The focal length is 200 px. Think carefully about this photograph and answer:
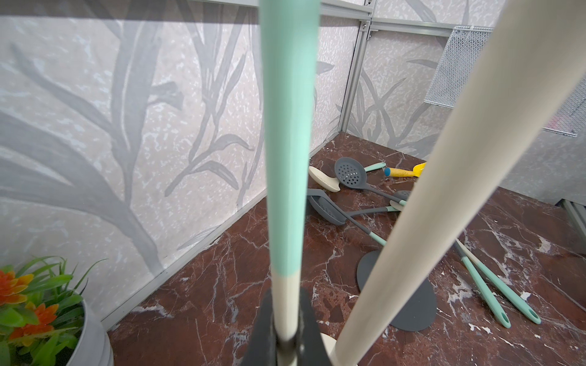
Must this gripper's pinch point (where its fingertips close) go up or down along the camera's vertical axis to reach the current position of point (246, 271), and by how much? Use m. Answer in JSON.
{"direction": "down", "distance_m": 0.106}

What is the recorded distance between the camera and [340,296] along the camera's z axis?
0.363m

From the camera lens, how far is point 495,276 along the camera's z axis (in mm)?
398

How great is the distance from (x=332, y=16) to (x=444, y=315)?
2.150 feet

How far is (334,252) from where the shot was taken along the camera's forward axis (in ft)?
1.410

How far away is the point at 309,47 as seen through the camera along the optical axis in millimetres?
37

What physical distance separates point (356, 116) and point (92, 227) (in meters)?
0.881

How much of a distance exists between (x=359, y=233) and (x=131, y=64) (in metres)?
0.482

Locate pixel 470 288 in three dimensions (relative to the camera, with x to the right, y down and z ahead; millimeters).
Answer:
(342, 191, 392)

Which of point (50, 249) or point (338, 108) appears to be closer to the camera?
point (50, 249)

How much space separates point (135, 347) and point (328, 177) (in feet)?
1.679

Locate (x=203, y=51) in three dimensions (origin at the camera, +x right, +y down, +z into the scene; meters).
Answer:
(-0.132, -0.183, 0.307)

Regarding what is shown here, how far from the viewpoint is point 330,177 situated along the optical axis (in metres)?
0.632

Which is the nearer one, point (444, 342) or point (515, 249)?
point (444, 342)

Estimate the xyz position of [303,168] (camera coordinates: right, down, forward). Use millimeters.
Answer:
(3, -3, 46)

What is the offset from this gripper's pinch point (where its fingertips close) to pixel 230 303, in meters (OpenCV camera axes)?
(-0.103, 0.138, 0.246)

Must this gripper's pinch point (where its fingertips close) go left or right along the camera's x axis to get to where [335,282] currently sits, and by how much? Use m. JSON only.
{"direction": "right", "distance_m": 0.080}

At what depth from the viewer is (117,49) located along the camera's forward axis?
8.95 inches

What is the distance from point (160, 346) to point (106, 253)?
0.148m

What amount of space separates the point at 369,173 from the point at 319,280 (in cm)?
39.7

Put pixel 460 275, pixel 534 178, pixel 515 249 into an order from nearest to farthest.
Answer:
1. pixel 460 275
2. pixel 515 249
3. pixel 534 178

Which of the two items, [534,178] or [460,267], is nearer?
[460,267]

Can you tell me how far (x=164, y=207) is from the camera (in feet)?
1.143

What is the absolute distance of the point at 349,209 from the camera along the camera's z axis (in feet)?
1.737

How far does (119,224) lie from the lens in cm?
29.8

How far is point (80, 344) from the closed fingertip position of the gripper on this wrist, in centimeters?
24.5

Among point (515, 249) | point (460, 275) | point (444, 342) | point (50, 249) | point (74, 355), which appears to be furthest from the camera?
point (515, 249)
